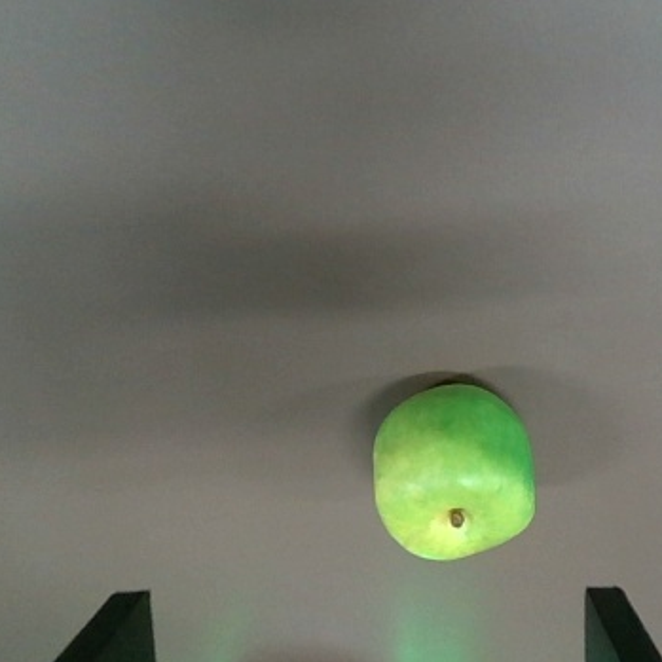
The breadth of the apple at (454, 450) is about 0.073 meters.
